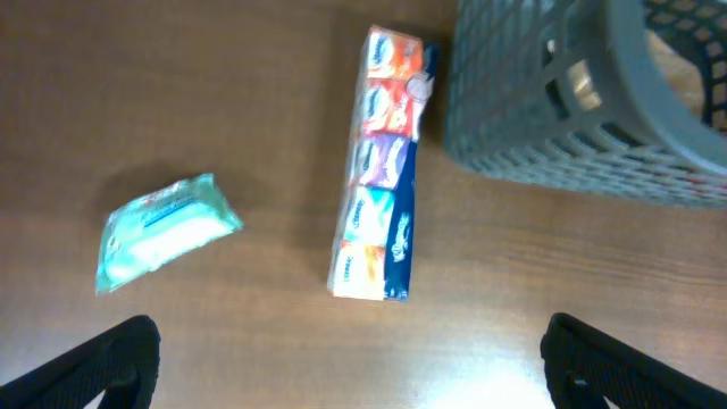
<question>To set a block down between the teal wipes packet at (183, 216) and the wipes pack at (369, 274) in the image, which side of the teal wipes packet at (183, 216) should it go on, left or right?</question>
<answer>Right</answer>
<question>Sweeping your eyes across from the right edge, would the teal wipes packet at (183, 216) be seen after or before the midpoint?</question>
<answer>After</answer>
